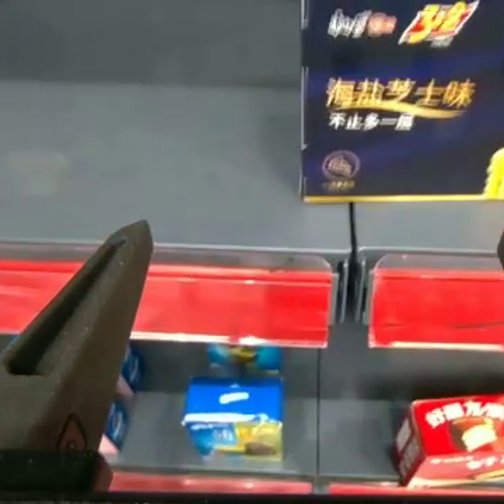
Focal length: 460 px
Q: Answer farther or closer: relative to the camera, which way must the dark blue cracker box at (234,406) move to reach the waffle box at (480,98)?
A: Closer.
Q: The dark blue cracker box at (234,406) is the destination. Which way should the waffle box at (480,98) be pushed: left or right?
A: Left.
Q: Moving the dark blue cracker box at (234,406) toward the waffle box at (480,98): up or down, as seen in the picture?
A: Up.
Q: Is the dark blue cracker box at (234,406) too wide to fit between gripper fingers that open to 13cm? Answer yes or no.
A: No.
